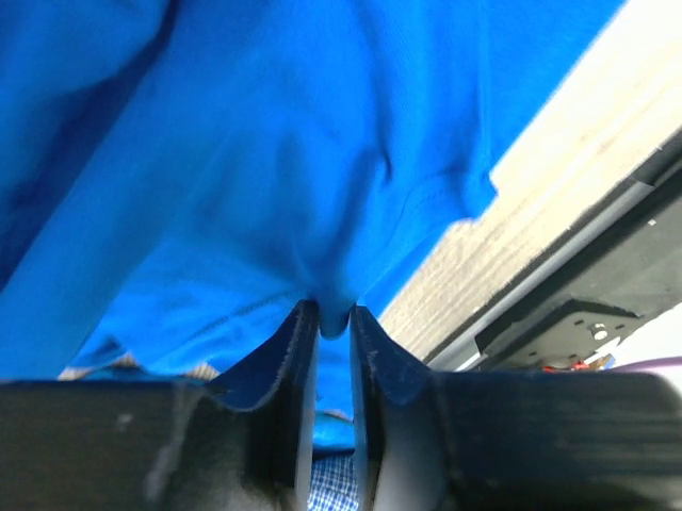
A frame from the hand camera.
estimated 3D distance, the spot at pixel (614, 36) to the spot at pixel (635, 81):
23 mm
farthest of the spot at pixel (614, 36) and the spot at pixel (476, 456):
the spot at pixel (614, 36)
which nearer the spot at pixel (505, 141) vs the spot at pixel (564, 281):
the spot at pixel (505, 141)
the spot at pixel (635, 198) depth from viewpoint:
203 mm
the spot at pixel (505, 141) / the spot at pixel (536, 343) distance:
195 mm
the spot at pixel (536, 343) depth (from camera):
285 mm
